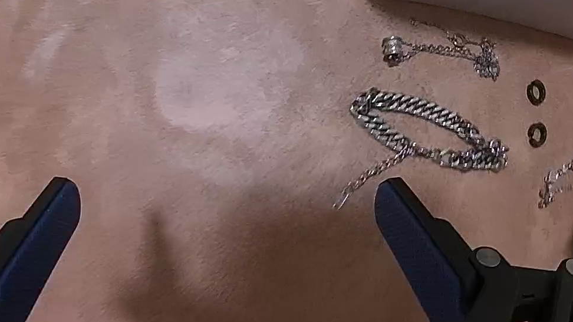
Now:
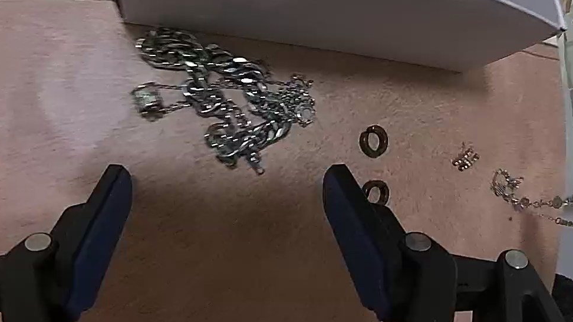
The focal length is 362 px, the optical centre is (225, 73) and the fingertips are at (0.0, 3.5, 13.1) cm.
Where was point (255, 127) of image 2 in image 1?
[461, 75]
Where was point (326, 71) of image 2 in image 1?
[501, 36]
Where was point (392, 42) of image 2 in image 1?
[548, 15]
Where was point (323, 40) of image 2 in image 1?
[503, 12]
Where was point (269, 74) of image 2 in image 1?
[468, 37]
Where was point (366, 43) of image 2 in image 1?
[531, 16]
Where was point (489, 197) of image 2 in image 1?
out of view
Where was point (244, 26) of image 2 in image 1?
out of view
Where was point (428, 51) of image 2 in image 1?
[570, 24]
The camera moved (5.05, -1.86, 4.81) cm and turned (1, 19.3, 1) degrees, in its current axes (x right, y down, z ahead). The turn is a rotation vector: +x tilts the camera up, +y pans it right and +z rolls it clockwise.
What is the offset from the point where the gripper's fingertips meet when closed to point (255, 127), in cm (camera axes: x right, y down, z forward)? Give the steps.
Match in image 1: (461, 75)
Lens distortion: too large to triangulate
Depth by eye ≈ 14.0 cm
Right of the camera = (x - centre x) × depth / focal length = (255 - 225) × 14.0 / 362 = 1.2 cm
Down from the camera = (y - centre y) × depth / focal length = (127 - 73) × 14.0 / 362 = 2.1 cm
From the fingertips = (right, down, depth) - fingertips = (1.2, 2.1, 14.0) - (0.0, 3.5, 13.1) = (1.2, -1.4, 0.9) cm
Would the fingertips close on that exact spot? maybe
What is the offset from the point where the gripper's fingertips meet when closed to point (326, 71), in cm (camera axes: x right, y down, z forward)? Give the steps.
Match in image 1: (501, 36)
Lens distortion: too large to triangulate
Depth by eye ≈ 15.2 cm
Right of the camera ≈ 4.4 cm
Down from the camera ≈ -0.1 cm
From the fingertips = (right, down, depth) - fingertips = (4.4, -0.1, 15.2) - (0.0, 3.5, 13.1) = (4.4, -3.6, 2.1) cm
Would the fingertips close on that exact spot? no
